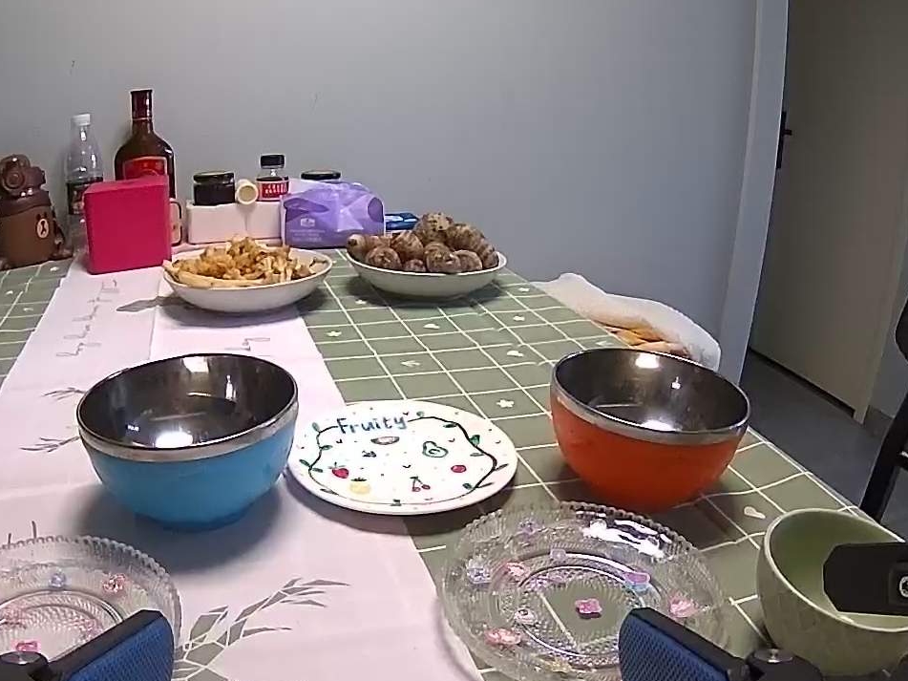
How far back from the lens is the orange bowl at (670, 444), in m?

0.366 meters

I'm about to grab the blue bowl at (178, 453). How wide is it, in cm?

11.2 centimeters

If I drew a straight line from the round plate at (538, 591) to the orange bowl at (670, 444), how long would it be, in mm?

108 millimeters

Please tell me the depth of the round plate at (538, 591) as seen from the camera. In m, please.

0.353 meters

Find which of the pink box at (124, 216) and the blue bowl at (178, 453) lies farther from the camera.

the pink box

